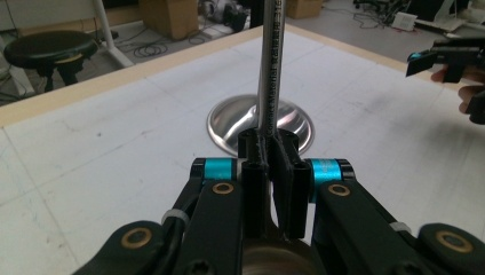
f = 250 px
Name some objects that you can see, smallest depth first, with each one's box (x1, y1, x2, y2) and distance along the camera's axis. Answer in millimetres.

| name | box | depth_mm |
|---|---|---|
| shiny metal bowl | [207, 94, 315, 156] | 343 |
| black round stool | [3, 31, 98, 92] | 949 |
| white power adapter | [391, 13, 418, 31] | 2693 |

